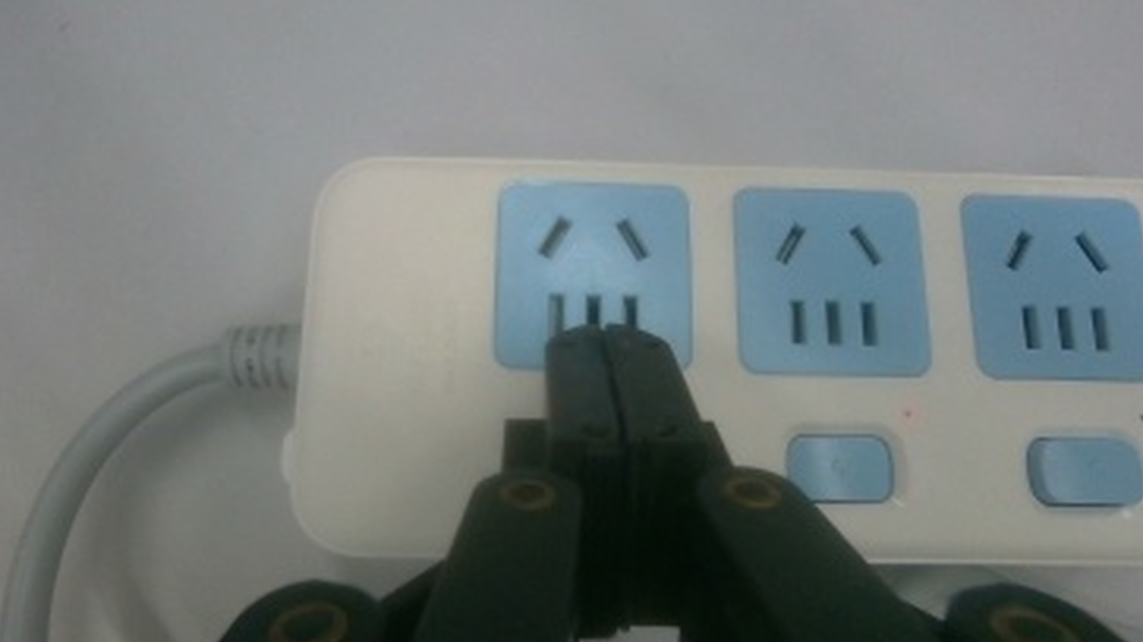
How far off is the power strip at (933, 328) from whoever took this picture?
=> About 120 millimeters.
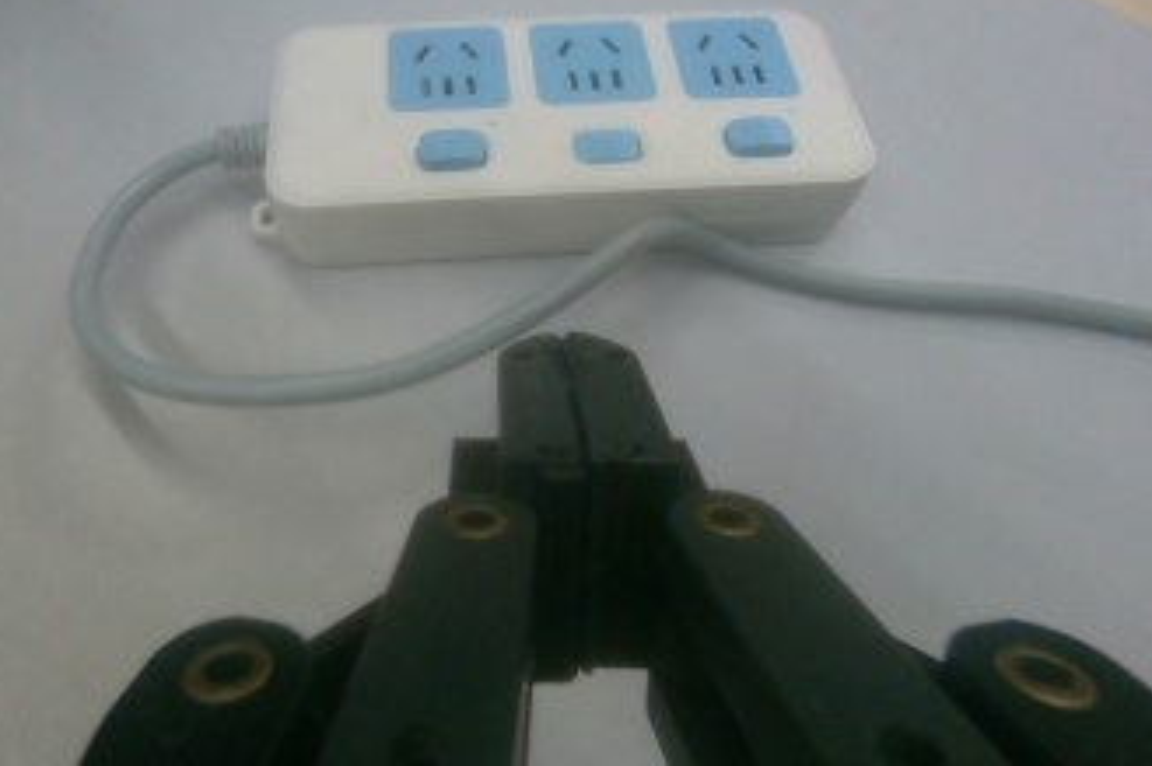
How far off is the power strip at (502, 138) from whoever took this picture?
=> About 209 millimeters.
